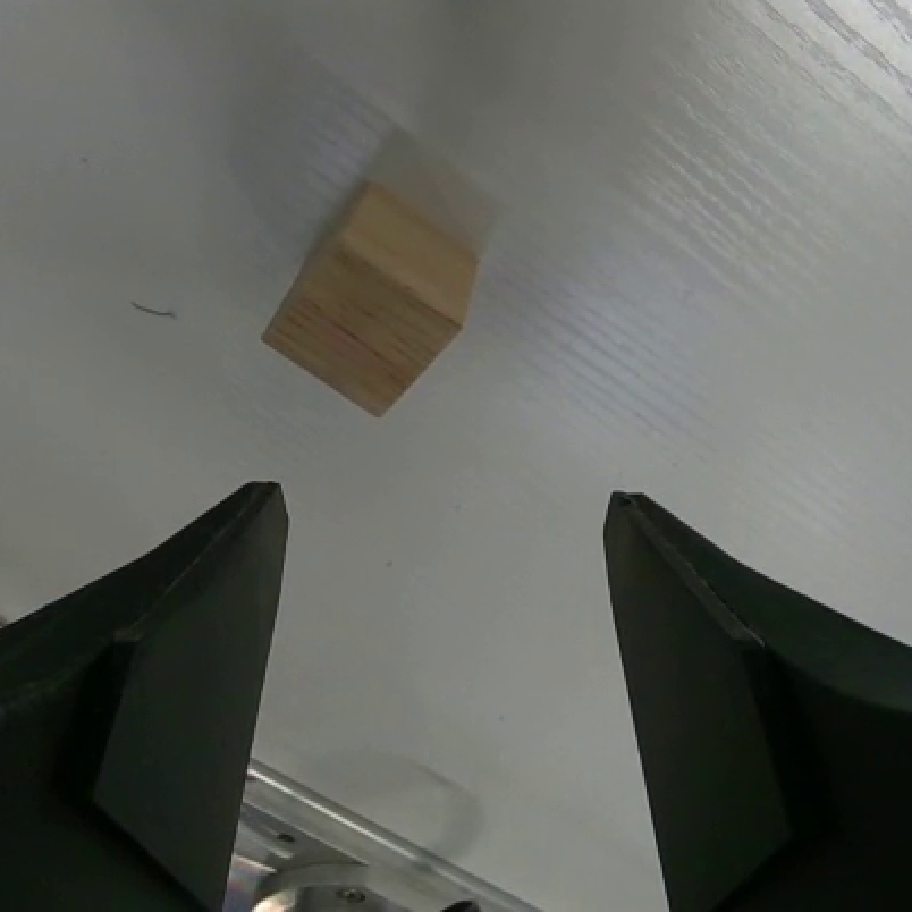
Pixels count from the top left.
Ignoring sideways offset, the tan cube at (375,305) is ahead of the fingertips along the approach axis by 3.9 centimetres.
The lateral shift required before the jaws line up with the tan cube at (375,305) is 1.2 centimetres to the left.
